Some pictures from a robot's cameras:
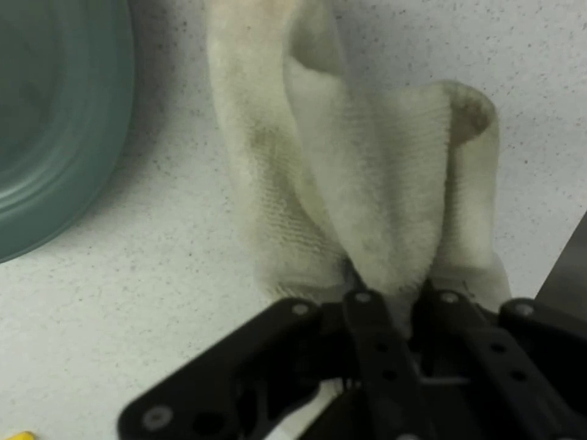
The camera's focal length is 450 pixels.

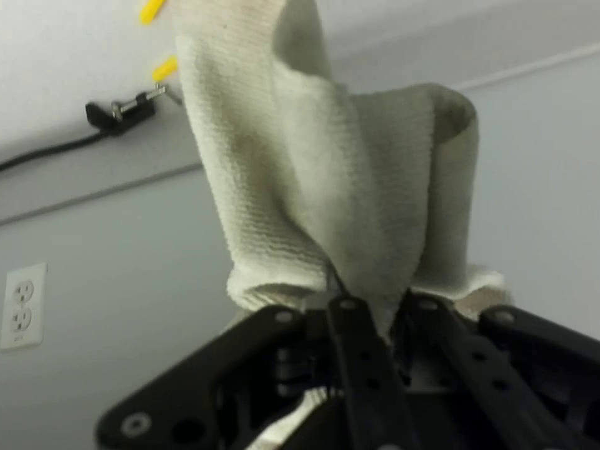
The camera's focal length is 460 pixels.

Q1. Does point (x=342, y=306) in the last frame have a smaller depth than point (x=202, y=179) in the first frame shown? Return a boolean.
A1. True

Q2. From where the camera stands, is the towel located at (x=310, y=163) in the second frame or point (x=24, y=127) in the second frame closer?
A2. towel located at (x=310, y=163) in the second frame

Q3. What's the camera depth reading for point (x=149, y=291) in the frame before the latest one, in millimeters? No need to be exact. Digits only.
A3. 303

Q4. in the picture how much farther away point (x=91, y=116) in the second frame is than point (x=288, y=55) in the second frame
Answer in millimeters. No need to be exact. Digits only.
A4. 486

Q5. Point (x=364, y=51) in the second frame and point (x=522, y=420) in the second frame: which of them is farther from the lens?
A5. point (x=364, y=51) in the second frame

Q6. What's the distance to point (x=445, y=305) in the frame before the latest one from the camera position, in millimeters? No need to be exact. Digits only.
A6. 123

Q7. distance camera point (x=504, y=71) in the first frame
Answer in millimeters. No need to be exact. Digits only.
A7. 244

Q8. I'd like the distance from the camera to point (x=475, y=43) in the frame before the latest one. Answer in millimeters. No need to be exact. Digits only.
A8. 233

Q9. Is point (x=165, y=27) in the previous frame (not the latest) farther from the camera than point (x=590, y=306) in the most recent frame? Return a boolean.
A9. False

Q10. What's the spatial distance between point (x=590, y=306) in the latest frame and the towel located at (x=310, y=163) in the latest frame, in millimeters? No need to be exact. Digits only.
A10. 384

